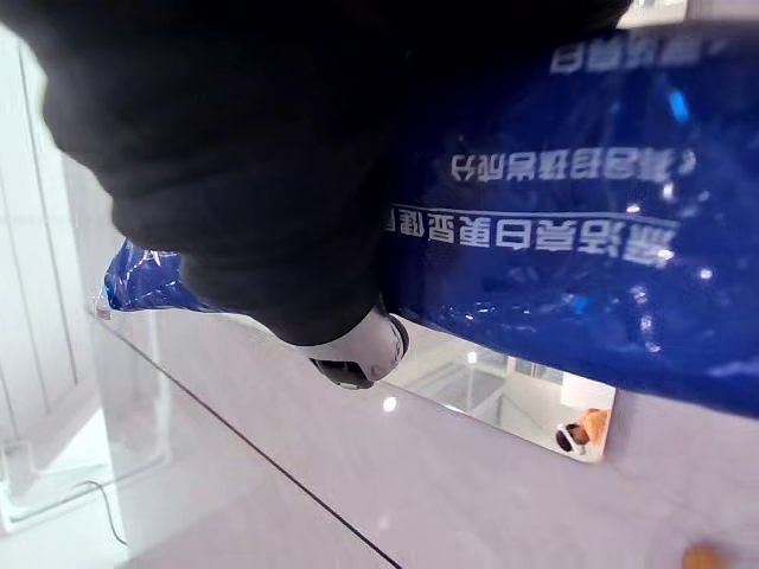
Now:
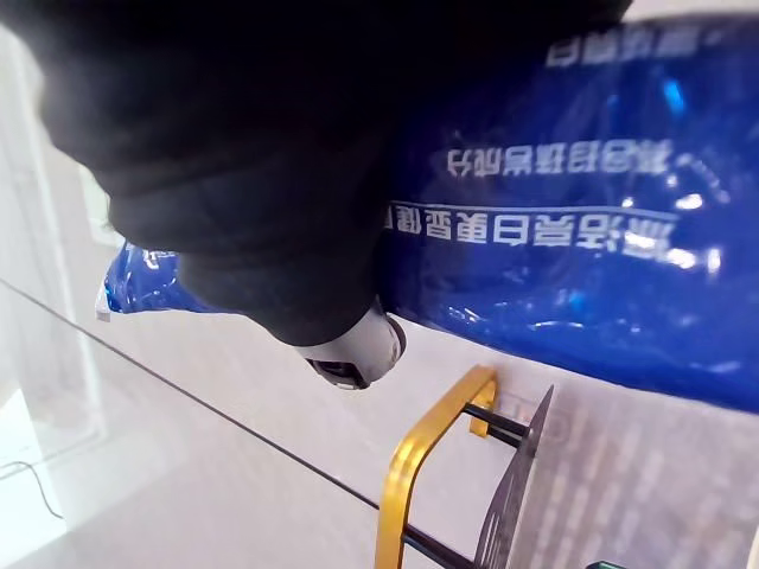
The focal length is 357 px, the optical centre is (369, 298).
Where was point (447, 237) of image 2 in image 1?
moved
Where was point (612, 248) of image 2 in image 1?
moved
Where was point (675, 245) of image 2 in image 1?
moved
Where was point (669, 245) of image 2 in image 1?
moved
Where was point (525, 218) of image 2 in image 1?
moved
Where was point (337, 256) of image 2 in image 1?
on the gripper
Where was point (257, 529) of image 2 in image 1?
out of view
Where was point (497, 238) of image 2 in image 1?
moved
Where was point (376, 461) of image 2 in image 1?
out of view
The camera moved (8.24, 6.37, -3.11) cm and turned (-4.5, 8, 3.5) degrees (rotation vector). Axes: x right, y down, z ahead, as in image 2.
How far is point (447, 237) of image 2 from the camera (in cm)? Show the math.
Same point in image 1: it moved, so can't triangulate
Depth ≈ 7.0 cm
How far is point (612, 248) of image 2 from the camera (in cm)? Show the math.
Same point in image 1: it moved, so can't triangulate
Depth ≈ 5.5 cm
